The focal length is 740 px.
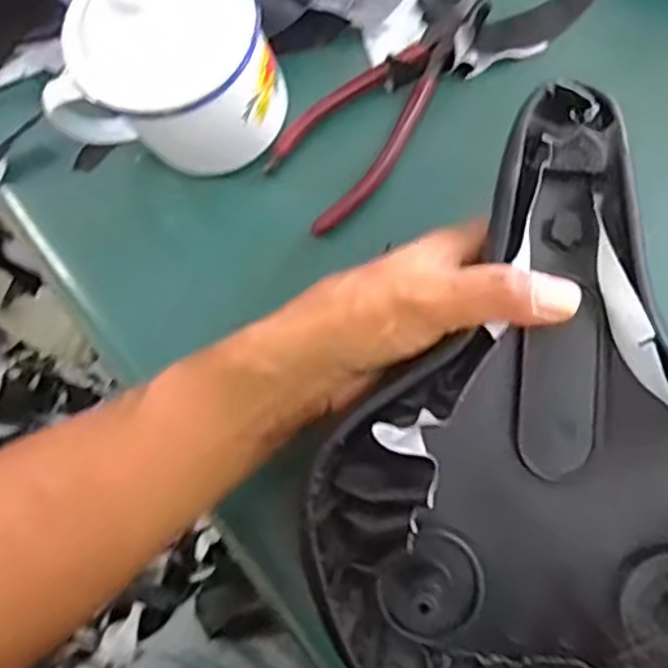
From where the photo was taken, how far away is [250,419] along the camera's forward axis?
30.1cm

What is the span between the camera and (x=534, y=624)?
0.989 feet

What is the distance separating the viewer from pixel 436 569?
0.291 metres

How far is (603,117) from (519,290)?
91 millimetres

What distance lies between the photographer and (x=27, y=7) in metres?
0.417

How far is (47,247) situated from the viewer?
1.369 feet

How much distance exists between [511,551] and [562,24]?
0.914ft

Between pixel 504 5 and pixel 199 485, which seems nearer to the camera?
pixel 199 485

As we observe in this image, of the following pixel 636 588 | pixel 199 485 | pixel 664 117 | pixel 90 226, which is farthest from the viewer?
pixel 90 226

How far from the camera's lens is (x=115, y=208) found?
0.413 m

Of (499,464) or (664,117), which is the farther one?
(664,117)

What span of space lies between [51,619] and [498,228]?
0.731 feet

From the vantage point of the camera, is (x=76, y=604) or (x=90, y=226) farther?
(x=90, y=226)

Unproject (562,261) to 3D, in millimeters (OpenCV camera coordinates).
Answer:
(92, -29, 287)

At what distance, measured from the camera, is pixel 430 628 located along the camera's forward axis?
0.294 m

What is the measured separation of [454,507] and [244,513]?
0.381ft

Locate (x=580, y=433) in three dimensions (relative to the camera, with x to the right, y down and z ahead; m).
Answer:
(0.096, 0.038, 0.283)

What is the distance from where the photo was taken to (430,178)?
0.399 metres

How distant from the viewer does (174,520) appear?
0.313 meters

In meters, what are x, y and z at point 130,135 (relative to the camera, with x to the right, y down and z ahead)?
(-0.105, -0.105, 0.392)

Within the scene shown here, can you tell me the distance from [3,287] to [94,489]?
0.588 meters

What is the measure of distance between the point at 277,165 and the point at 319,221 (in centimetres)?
4.1

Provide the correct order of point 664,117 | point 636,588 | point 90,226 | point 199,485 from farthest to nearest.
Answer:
1. point 90,226
2. point 664,117
3. point 199,485
4. point 636,588
